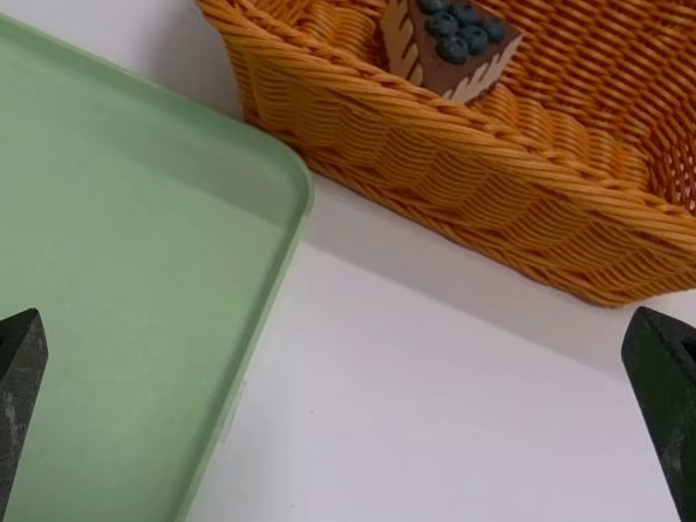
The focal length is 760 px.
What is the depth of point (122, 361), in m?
0.305
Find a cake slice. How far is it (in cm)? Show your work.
Location: (450, 42)
Edges: (384, 14), (503, 70)
Apparent span = √((503 - 384)² + (70 - 14)²) = 132 px
Actual span ≈ 6.9 cm
Distance = focal length × actual span / apparent span = 760 × 6.9 / 132 = 39.7 cm
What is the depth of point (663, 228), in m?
0.305
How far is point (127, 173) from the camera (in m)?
0.353
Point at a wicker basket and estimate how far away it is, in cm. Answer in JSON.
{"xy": [612, 198], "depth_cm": 30.3}
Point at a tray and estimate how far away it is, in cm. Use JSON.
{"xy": [2, 183], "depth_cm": 33.2}
